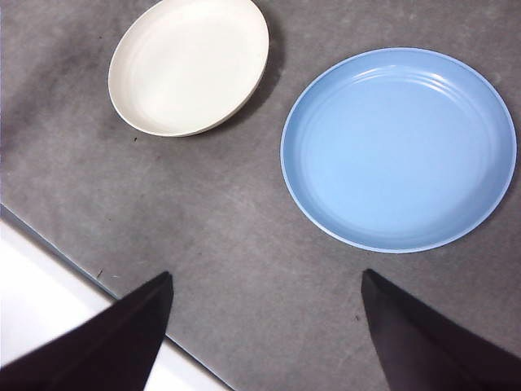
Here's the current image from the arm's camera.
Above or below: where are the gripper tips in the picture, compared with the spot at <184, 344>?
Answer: above
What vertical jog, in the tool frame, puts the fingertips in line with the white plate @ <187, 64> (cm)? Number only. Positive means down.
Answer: -5.7
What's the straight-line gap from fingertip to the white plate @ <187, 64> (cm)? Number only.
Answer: 38.4
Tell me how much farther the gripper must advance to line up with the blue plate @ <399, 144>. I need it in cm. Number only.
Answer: 23.7
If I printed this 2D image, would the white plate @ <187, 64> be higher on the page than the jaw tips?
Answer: yes
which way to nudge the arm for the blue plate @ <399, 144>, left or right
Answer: right
